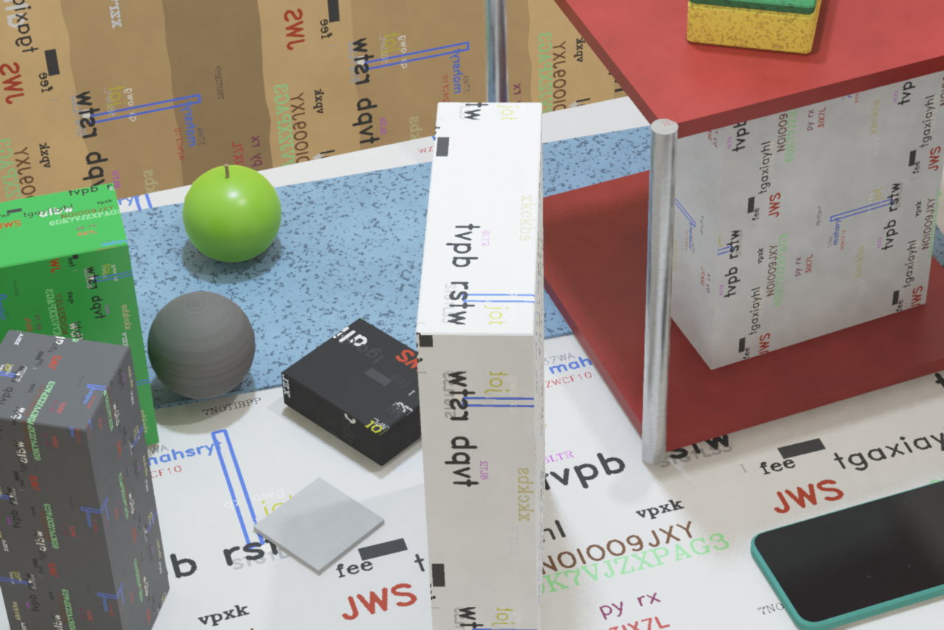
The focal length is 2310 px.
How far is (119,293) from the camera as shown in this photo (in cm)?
133.1

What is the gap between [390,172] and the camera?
5.301 feet

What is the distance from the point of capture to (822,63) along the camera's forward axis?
50.20 inches

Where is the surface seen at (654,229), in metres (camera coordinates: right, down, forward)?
(0.101, -0.047, 1.271)

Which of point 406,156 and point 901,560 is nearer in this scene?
point 901,560

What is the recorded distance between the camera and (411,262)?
1539mm

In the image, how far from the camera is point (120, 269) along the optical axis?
1321 mm

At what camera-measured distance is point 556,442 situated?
140.6cm

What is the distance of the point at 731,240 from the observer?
1370 millimetres

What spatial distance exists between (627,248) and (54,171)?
66.3 centimetres

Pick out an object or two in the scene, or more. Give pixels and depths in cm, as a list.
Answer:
- tile (318,525): 135.3 cm

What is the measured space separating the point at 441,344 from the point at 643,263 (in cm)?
46.2

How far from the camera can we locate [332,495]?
4.501 ft

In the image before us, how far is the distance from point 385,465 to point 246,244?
20.4 cm

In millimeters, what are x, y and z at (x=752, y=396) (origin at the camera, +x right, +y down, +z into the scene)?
(172, 50, 1414)

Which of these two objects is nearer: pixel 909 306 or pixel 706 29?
pixel 706 29

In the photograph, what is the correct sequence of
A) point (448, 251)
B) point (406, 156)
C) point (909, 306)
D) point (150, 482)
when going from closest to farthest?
point (448, 251)
point (150, 482)
point (909, 306)
point (406, 156)

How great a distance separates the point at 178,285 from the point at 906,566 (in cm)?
51.9
